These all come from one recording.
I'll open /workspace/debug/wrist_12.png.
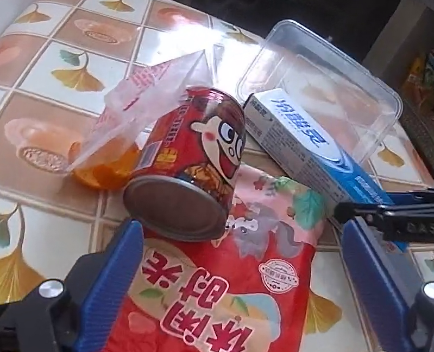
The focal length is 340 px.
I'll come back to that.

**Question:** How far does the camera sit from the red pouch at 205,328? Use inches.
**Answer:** 7.3 in from the camera.

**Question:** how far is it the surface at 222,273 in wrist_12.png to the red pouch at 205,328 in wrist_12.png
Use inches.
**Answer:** It's about 1.5 in.

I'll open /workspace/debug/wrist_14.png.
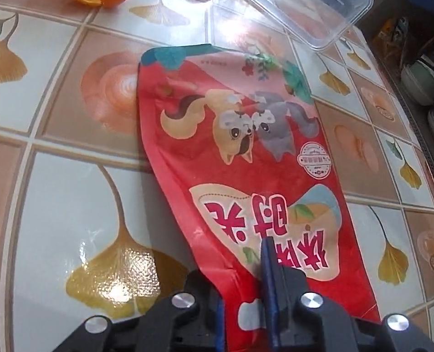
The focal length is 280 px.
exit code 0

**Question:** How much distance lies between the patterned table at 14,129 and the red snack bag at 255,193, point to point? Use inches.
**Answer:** approx 5.0 in

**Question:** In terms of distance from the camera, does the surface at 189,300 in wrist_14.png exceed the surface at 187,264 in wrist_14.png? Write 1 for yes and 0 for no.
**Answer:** 0

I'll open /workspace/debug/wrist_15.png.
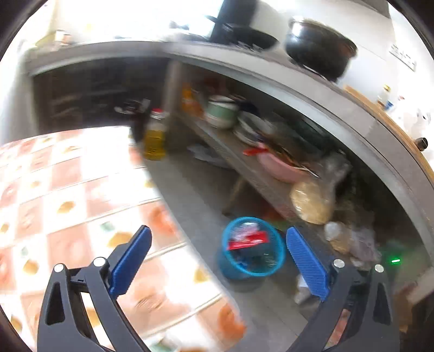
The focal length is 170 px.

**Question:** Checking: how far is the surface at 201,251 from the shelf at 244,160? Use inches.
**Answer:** Straight line: 17.8 in.

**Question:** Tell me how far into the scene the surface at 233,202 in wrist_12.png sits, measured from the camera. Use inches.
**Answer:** It's 9.7 in away.

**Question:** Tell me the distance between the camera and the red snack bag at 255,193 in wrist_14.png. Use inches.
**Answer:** About 5.7 in.

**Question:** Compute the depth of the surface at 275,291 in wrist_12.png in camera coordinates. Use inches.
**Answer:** Estimated at 8.5 in.

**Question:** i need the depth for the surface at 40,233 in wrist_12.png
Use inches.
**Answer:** Roughly 7.1 in from the viewpoint.

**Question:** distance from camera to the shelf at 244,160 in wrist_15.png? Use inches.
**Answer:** Roughly 27.0 in from the viewpoint.

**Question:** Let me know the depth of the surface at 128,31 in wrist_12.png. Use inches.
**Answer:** 14.9 in or so.

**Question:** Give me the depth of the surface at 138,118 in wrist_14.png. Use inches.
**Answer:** Depth: 5.7 in.

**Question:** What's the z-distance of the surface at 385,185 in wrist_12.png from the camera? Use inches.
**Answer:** That's 14.2 in.

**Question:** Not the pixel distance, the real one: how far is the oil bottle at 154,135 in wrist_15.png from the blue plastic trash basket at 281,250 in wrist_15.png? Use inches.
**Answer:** Approximately 37.7 in.

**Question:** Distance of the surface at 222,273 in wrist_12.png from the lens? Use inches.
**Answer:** I'd say 8.3 in.

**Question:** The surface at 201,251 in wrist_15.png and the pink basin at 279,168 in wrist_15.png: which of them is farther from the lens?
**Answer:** The surface at 201,251 in wrist_15.png sits farther back.

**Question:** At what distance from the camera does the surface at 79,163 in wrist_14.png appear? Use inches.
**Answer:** Around 4.6 in.

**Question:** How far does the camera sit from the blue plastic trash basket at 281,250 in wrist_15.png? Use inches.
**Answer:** About 23.0 in.

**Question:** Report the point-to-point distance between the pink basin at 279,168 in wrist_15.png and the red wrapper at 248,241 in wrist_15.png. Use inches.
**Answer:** ~11.4 in

